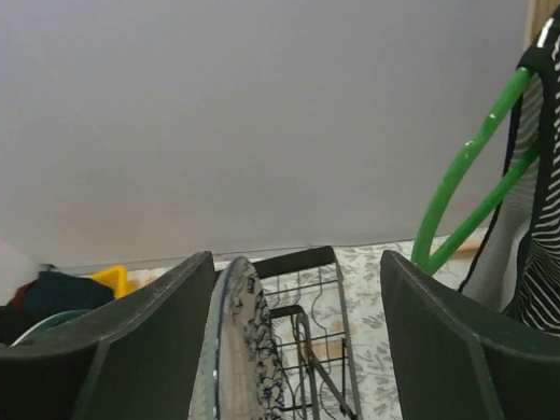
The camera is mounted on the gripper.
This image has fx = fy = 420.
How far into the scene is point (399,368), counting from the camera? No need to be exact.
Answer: Approx. 12cm.
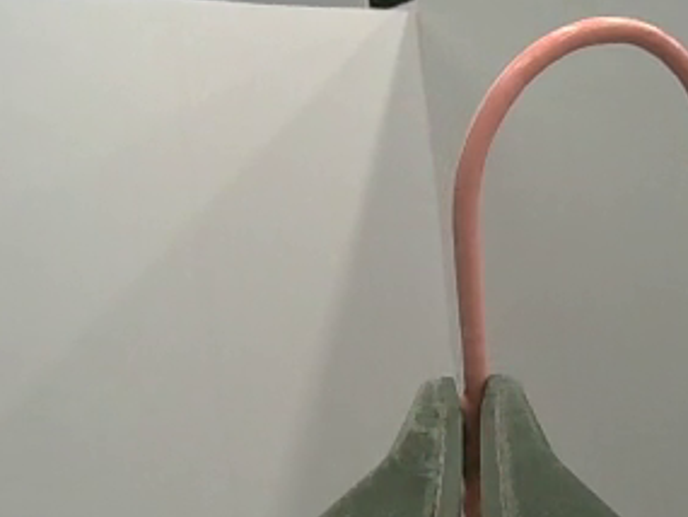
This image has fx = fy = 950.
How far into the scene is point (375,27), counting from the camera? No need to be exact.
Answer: Approx. 109cm.
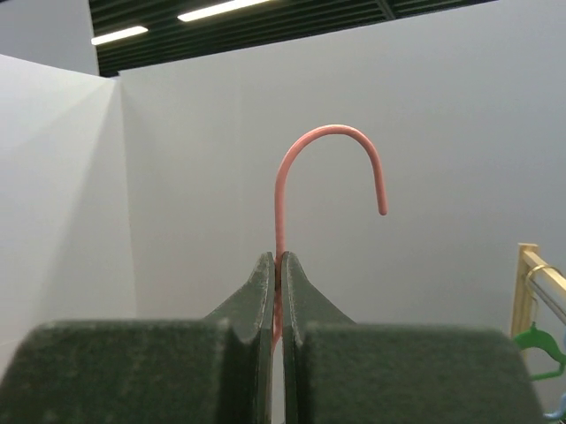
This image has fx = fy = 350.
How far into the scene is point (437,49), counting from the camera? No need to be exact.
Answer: Approx. 60cm.
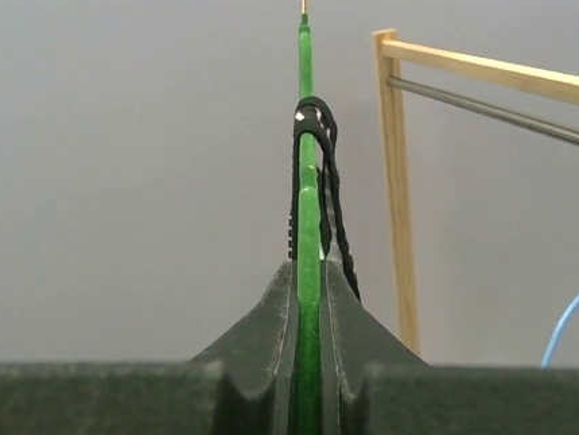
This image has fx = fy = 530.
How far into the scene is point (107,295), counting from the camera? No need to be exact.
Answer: Approx. 65cm.
